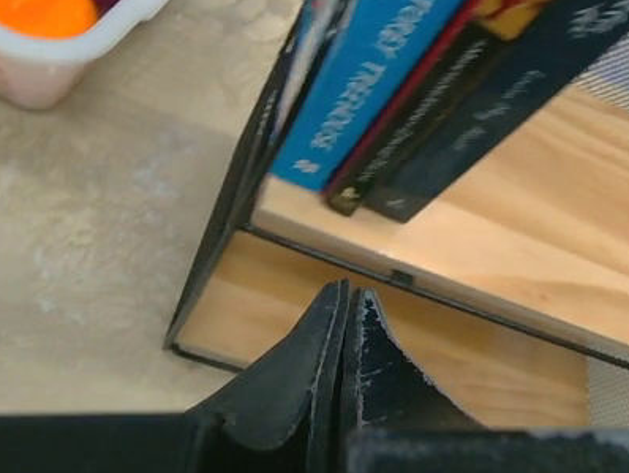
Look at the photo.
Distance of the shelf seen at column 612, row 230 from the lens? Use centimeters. Roughly 28.8 centimeters from the viewpoint.
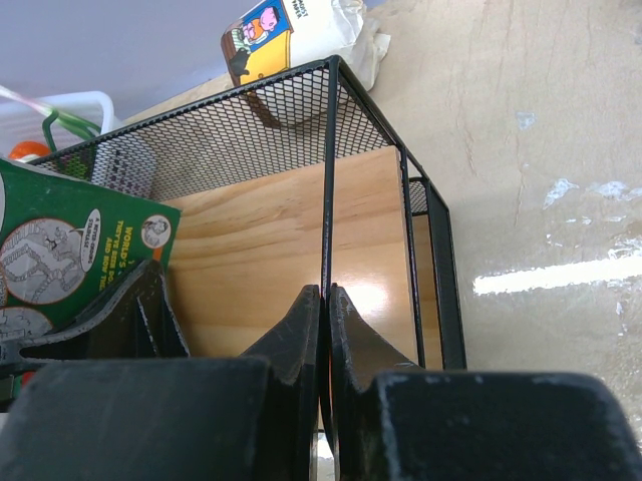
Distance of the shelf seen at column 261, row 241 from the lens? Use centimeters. Roughly 24.7 centimeters from the viewpoint.
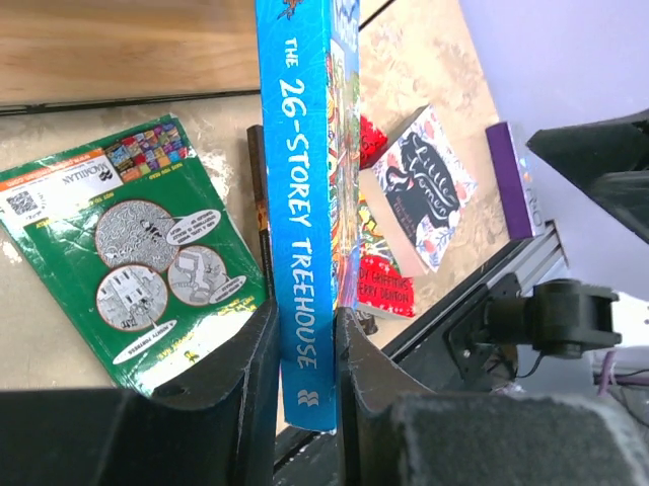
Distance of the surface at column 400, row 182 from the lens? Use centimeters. Roughly 40.5 centimeters from the viewpoint.
